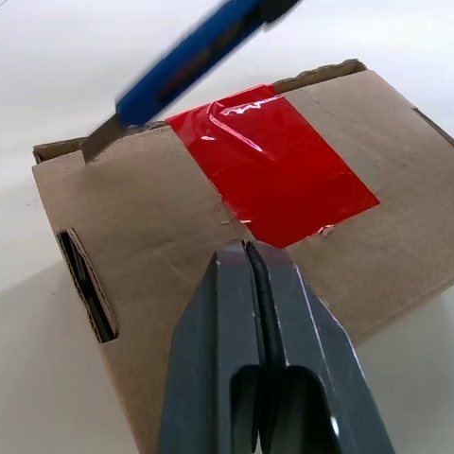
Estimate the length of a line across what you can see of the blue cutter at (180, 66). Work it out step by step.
Real size ~ 1.1 cm
Edge pixels: (170, 53), (193, 82)
Size in the image = sqrt((193 - 170)**2 + (82 - 53)**2) = 37 px
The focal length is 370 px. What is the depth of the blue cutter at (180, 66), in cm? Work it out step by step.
Distance = focal length * real size / size in the image = 370 * 1.1 / 37 = 11.0 cm
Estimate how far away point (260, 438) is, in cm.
6.5
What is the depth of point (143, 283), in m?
0.103
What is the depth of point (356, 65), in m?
0.172
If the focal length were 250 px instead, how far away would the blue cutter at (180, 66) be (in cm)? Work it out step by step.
Distance = focal length * real size / size in the image = 250 * 1.1 / 37 = 7.4 cm
